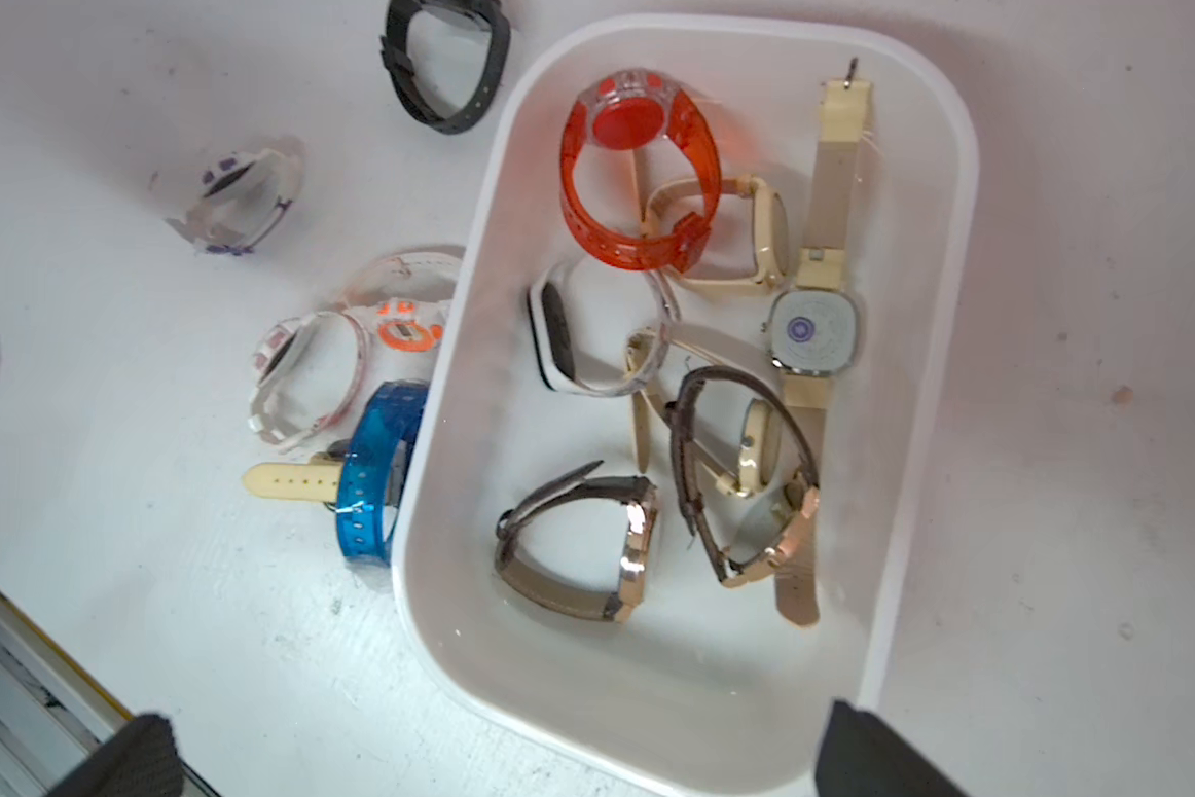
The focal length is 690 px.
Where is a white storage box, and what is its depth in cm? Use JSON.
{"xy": [688, 699], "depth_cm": 27.0}
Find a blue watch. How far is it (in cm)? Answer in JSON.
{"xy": [387, 429], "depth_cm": 27.9}
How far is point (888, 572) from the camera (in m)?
0.215
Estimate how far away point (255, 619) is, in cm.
34.0
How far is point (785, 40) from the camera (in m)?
0.250
